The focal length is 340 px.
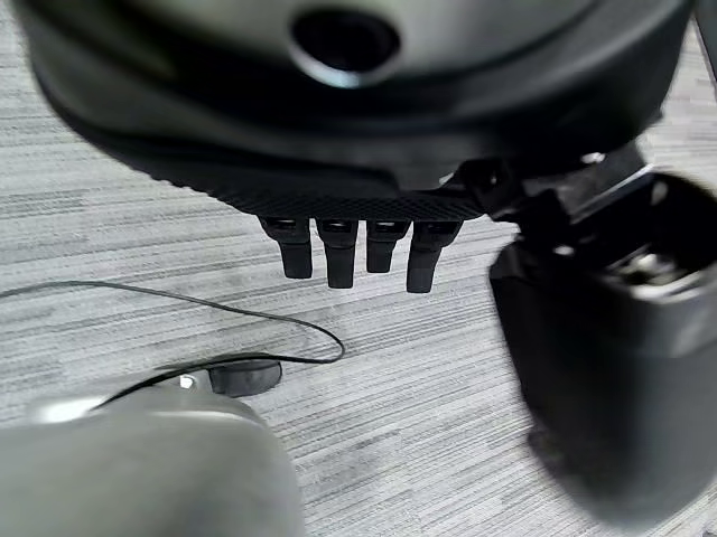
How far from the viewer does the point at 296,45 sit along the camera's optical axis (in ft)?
0.152

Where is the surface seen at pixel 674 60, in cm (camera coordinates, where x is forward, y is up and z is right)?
(5.1, 3.4, 4.6)

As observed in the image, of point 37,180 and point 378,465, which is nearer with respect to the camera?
point 37,180

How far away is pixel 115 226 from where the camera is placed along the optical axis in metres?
0.529

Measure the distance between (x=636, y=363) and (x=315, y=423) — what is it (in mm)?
623

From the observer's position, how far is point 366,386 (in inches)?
25.59

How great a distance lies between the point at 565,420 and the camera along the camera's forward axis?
86mm

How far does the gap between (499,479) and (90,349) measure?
0.794m

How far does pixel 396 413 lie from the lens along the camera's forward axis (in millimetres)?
666

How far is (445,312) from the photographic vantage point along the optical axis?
71.9 cm

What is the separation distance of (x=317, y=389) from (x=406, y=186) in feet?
1.966

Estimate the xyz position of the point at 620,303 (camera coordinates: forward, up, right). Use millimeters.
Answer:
(75, -5, 54)

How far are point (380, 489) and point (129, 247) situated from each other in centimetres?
60.6

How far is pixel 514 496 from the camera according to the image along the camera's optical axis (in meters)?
0.737

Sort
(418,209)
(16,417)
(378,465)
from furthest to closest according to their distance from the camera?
1. (378,465)
2. (16,417)
3. (418,209)

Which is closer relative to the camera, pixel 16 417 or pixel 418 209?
pixel 418 209

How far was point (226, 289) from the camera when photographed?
0.561m

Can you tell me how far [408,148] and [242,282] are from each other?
555 millimetres

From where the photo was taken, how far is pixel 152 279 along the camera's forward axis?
1.766 ft

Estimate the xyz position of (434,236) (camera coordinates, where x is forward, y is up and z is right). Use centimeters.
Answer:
(15.2, 2.0, 2.7)

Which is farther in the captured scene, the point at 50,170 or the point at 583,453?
the point at 50,170

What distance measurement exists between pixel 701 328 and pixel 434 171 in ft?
0.222

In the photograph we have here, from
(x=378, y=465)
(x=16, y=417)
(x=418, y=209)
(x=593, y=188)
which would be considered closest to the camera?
(x=593, y=188)
